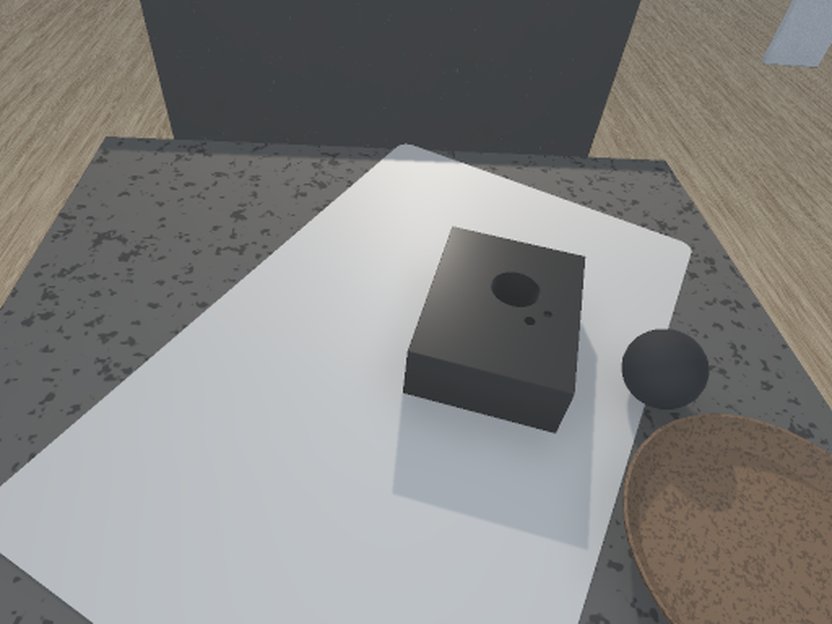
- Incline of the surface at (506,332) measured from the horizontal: 0°
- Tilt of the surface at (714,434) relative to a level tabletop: 44°
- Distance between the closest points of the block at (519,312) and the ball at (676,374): 3.6 centimeters
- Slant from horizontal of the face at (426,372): 90°
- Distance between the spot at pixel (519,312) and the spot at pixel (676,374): 11.0 centimeters
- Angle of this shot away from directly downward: 44°
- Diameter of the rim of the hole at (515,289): 3.7 centimeters
